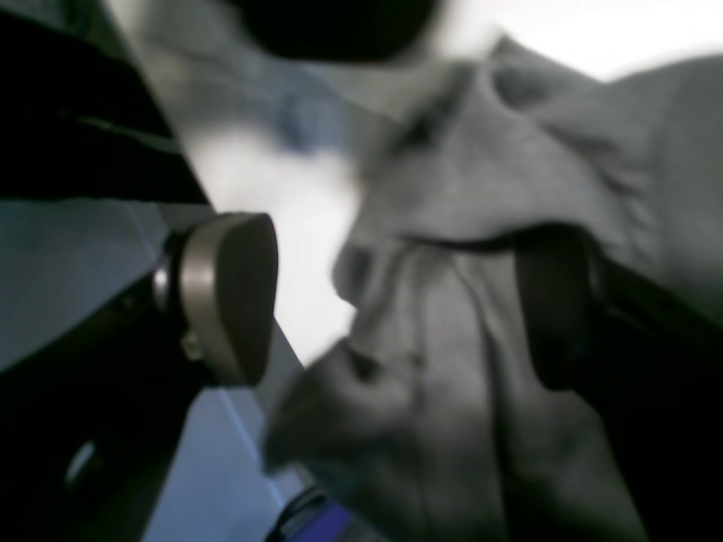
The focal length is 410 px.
lens-to-spot at pixel (175, 35) distance: 10.4 in
range to the spot at pixel (288, 121): 8.8 in
the spot at pixel (258, 205) z distance from camera: 9.8 in
the spot at pixel (228, 65) distance from viewpoint: 9.5 in
the spot at pixel (674, 41) distance from viewpoint: 4.9 in
